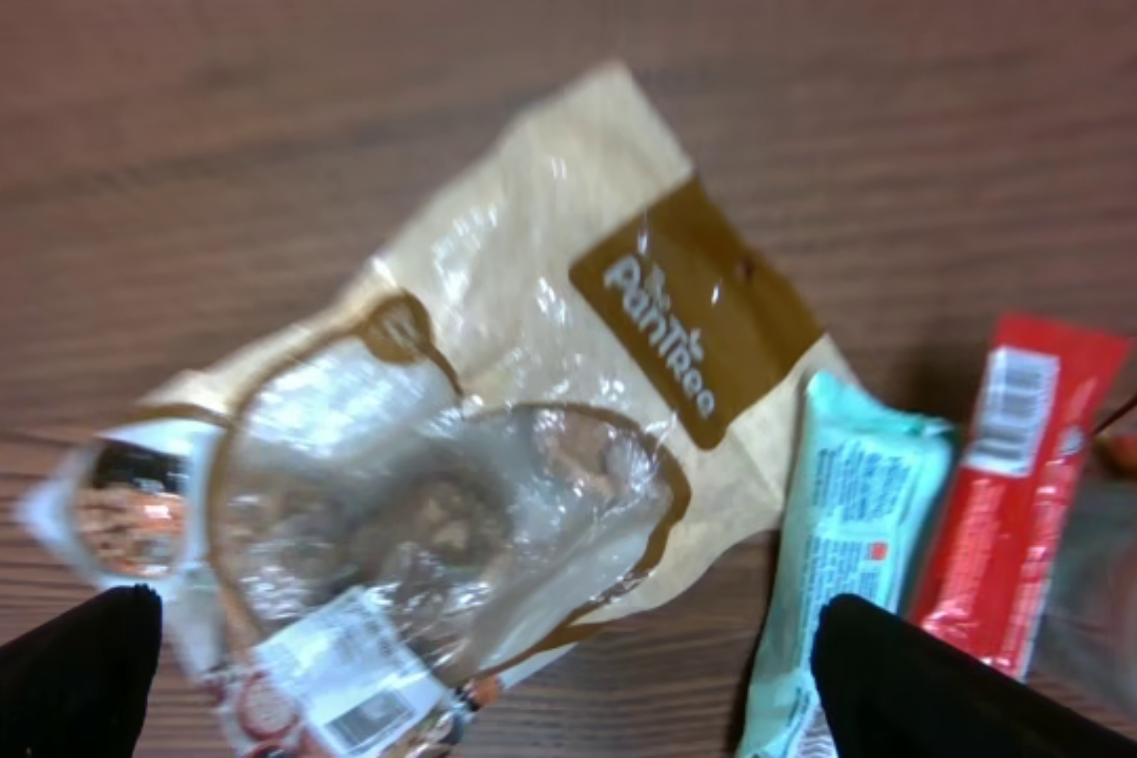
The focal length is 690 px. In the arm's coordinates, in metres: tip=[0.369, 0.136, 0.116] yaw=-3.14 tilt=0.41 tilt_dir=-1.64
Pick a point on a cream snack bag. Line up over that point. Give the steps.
Cream snack bag: at (470, 464)
Spot straight below the gripper: (481, 487)
Offset right in the image ≈ -0.003 m
Offset up in the image ≈ 0.007 m
Image right, in the arm's axes = (cos(yaw), sin(yaw)) = (cos(-3.14), sin(-3.14)) = (-1.000, -0.002)
Image up, in the arm's axes = (-sin(yaw), cos(yaw)) = (0.002, -1.000)
Move = offset right × image right + offset up × image up = -0.003 × (-1.000, -0.002) + 0.007 × (0.002, -1.000) = (0.003, -0.007) m
New position = tip + move = (0.369, 0.136) + (0.003, -0.007) = (0.372, 0.129) m
Length of the move = √(0.003² + (-0.007)²) = 0.008 m
Lined up to begin with (within 0.02 m)? 0.008 < 0.02, so yes
